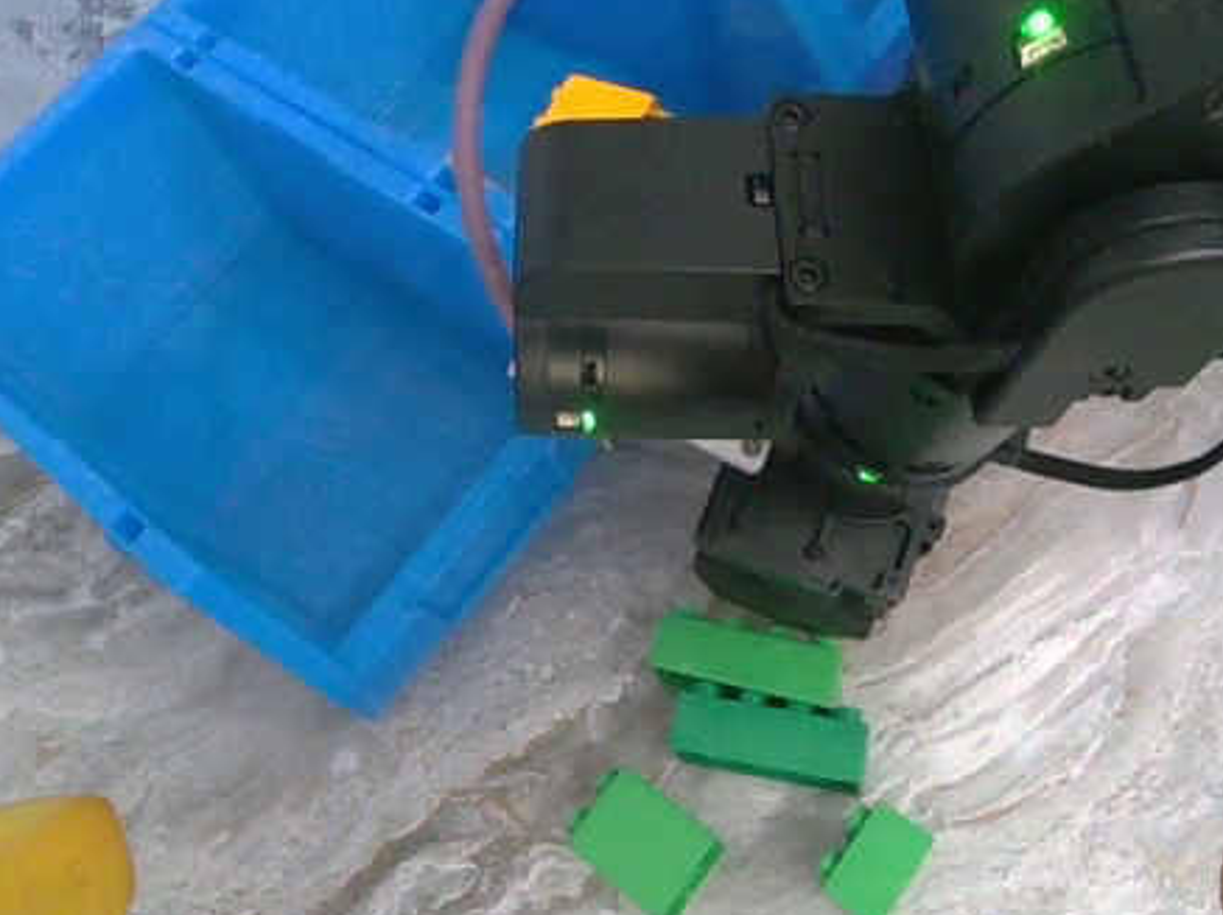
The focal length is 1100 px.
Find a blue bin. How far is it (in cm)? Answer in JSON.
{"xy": [228, 320], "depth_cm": 50.4}
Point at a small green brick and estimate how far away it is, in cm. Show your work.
Location: (692, 650)
Opposite edges: (653, 646), (842, 672)
Span in pixels = √((842 - 653)² + (672 - 646)²) = 191 px
Real span ≈ 6.4 cm
Distance from the camera = focal length · real span / span in pixels = 1100 · 6.4 / 191 = 36.9 cm
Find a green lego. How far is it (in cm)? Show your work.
Location: (636, 838)
Opposite edges: (593, 804), (698, 889)
Span in pixels = √((698 - 593)² + (889 - 804)²) = 135 px
Real span ≈ 4.2 cm
Distance from the camera = focal length · real span / span in pixels = 1100 · 4.2 / 135 = 34.2 cm
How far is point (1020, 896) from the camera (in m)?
0.351
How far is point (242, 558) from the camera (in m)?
0.452
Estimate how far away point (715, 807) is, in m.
0.380
